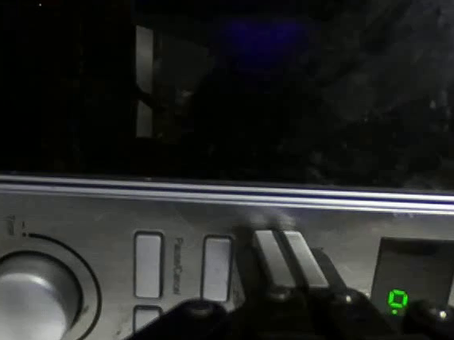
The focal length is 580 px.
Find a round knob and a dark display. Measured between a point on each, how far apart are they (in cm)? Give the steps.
Round knob: pixel (29, 305), depth: about 18.4 cm
Dark display: pixel (416, 264), depth: about 18.3 cm
Offset in the image plane: about 12.2 cm
Depth offset = 18.4 - 18.3 = 0.1 cm
Total distance = sqrt(offset in the image plane^2 + depth offset^2) = sqrt(12.2^2 + 0.1^2) = 12.2 cm
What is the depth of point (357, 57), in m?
0.162
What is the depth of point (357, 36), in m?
0.160
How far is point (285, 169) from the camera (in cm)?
17.5
